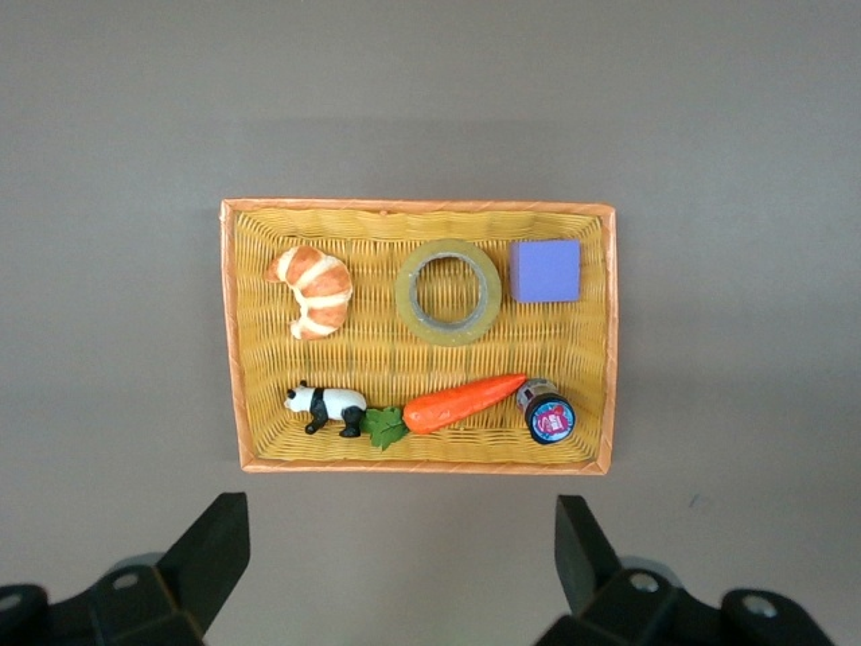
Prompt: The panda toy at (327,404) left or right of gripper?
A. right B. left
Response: B

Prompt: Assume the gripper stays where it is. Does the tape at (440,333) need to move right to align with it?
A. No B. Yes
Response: A

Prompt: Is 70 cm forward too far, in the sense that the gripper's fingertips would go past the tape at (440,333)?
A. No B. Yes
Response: B

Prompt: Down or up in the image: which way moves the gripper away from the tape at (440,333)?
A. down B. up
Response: A

